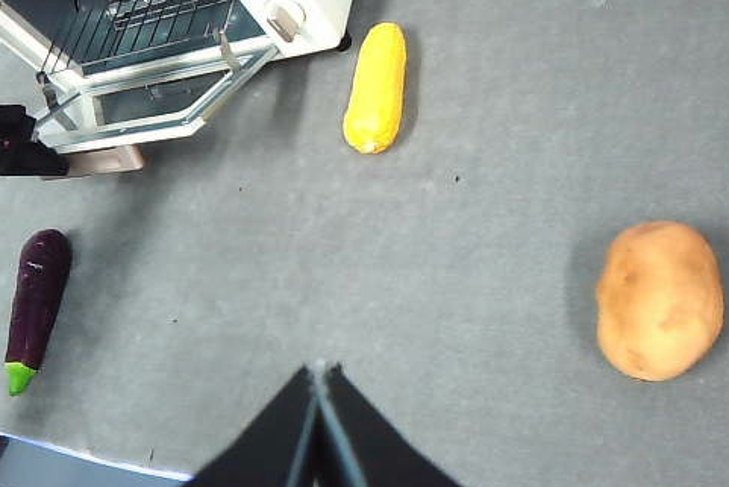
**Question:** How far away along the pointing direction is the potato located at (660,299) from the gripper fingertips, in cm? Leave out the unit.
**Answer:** 21.4

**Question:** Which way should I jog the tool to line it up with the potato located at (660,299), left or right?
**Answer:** right

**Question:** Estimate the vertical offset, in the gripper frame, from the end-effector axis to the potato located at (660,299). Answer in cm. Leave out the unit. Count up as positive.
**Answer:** -8.4

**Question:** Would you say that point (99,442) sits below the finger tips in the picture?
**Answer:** yes

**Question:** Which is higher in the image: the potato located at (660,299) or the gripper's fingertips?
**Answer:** the potato located at (660,299)

